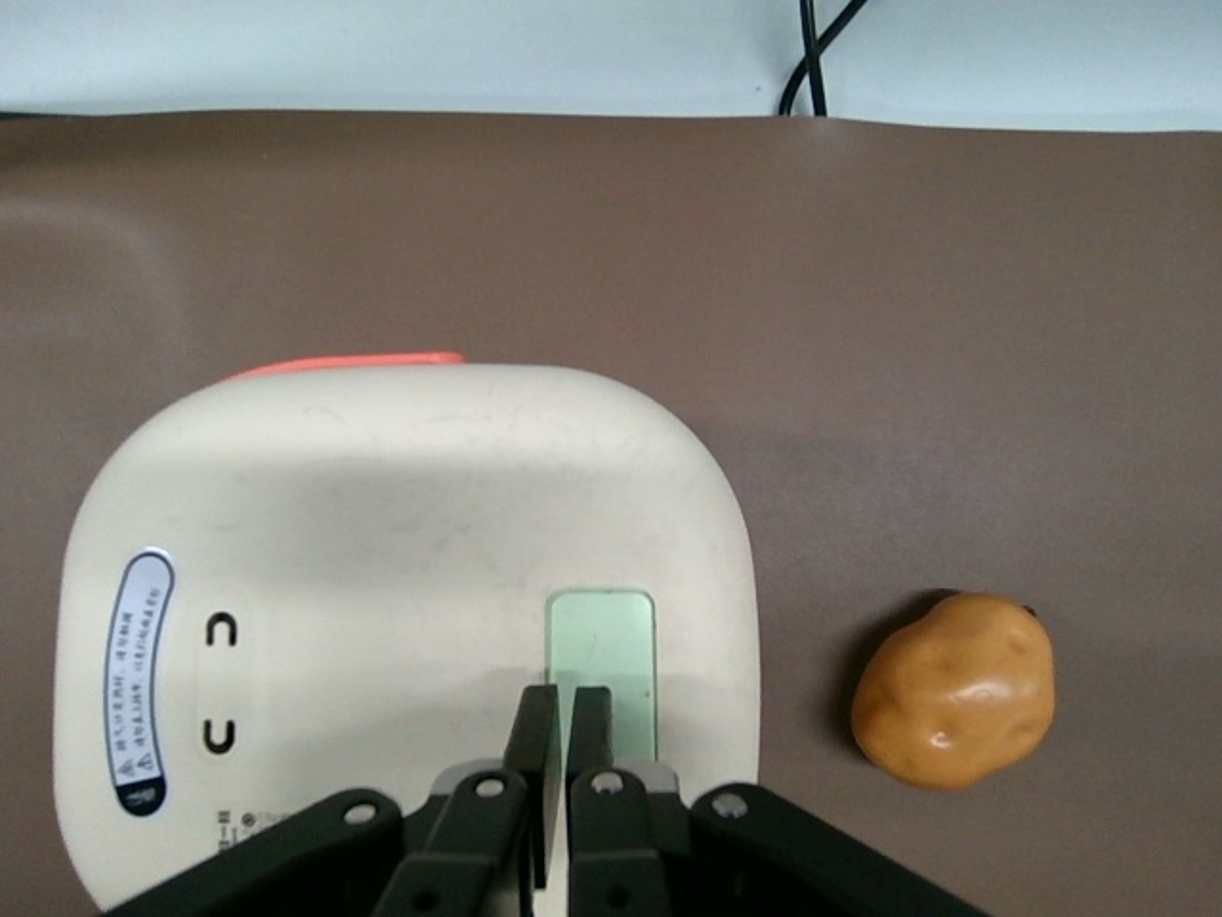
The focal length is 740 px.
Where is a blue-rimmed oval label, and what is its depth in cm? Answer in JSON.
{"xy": [138, 774], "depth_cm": 17.9}
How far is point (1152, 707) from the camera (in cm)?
33.7
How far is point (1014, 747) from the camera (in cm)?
29.3
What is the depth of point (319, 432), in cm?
18.0
